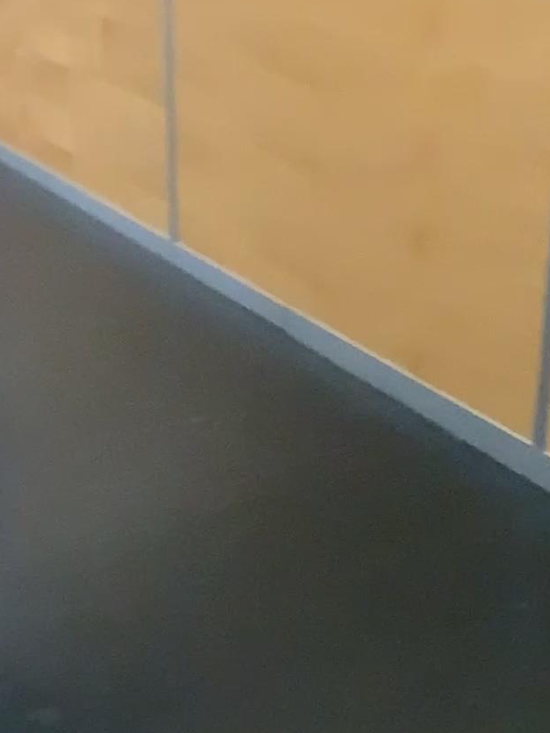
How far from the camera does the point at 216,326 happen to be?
3.83 meters

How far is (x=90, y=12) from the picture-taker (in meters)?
4.32

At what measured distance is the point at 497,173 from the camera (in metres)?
2.90

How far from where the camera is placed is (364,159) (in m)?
3.28

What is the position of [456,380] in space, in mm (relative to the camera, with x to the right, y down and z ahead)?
(403, 30, 3162)

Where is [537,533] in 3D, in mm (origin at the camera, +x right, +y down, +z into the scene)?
(513, 327, 2807)

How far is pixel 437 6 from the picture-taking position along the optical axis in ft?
9.63

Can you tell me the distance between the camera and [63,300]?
4009mm

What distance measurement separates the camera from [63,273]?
423 cm

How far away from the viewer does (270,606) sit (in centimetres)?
256

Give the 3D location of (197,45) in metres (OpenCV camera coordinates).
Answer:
(-0.21, -0.87, 3.81)

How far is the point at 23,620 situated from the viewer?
2.51m
